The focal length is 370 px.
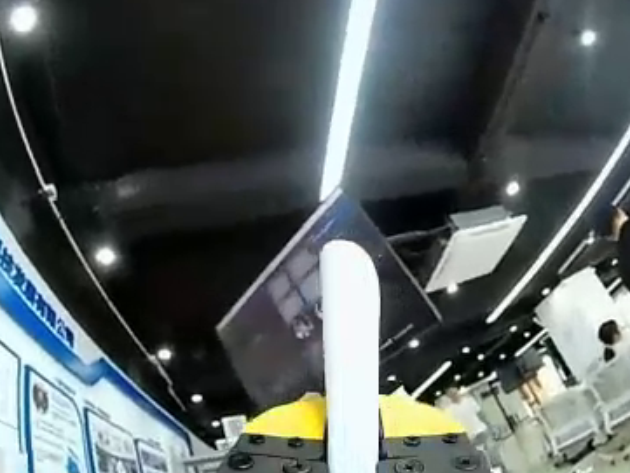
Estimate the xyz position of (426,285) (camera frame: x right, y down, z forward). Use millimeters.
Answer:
(1067, 474, 3403)

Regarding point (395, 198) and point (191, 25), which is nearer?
point (191, 25)

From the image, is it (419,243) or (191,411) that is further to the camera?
(191,411)

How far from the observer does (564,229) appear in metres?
3.75

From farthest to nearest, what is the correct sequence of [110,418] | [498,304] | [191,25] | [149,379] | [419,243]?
[498,304] → [149,379] → [419,243] → [110,418] → [191,25]

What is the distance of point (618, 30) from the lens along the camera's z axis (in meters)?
2.00

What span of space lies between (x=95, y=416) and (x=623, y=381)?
13.198 ft

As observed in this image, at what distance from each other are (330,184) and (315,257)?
1.34m

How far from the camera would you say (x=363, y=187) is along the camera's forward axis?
9.053 feet

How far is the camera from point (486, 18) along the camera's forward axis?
193.9cm

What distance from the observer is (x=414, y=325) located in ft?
2.16

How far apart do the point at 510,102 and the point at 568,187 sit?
1737 mm

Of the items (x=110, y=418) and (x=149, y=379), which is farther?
(x=149, y=379)

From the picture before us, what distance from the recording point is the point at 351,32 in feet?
4.70

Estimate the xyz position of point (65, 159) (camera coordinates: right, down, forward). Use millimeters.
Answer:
(-1632, -483, 1951)

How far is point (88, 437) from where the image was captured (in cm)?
189.5

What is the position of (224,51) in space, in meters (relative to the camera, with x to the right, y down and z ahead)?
(-0.536, -1.042, 1.861)

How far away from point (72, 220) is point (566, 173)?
4.54m

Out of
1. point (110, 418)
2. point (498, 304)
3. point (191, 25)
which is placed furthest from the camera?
point (498, 304)

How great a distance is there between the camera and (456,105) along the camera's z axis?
7.904ft

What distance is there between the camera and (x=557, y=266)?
4.81 m

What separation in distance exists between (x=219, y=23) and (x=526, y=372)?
493.3 cm

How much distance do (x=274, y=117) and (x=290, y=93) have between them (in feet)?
0.62
